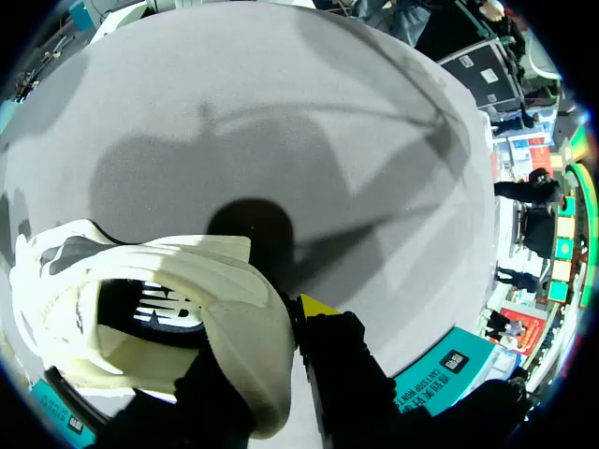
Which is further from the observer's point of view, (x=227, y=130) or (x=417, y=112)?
(x=417, y=112)

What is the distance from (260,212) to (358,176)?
10.3 cm

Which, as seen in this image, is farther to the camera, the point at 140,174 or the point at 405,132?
the point at 405,132

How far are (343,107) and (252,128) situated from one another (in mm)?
99

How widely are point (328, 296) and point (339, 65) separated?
259 mm

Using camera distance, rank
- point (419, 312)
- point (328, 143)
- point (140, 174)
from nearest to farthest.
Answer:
1. point (140, 174)
2. point (328, 143)
3. point (419, 312)

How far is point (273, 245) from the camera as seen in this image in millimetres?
165

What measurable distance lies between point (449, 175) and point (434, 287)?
185mm

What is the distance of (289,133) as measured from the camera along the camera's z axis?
0.16 meters

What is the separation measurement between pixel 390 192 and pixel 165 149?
8.93 inches

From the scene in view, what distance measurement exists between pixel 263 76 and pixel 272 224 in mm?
143

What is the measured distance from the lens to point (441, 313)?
0.27 metres

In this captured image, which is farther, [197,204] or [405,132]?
[405,132]

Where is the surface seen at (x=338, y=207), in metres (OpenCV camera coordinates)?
(0.042, -0.015, 0.181)

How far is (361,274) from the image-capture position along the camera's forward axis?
7.66 inches

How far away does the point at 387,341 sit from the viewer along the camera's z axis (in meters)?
0.22

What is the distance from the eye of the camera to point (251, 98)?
0.489 feet

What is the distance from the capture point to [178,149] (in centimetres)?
13.5

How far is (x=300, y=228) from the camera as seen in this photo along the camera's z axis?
0.560 feet

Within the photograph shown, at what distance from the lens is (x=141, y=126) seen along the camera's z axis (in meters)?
0.12

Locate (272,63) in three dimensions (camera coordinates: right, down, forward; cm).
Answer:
(-2.0, -16.2, 15.1)

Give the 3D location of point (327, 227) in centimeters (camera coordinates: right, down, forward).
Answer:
(3.1, 0.4, 17.8)

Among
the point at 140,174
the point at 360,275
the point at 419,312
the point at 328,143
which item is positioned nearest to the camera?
the point at 140,174
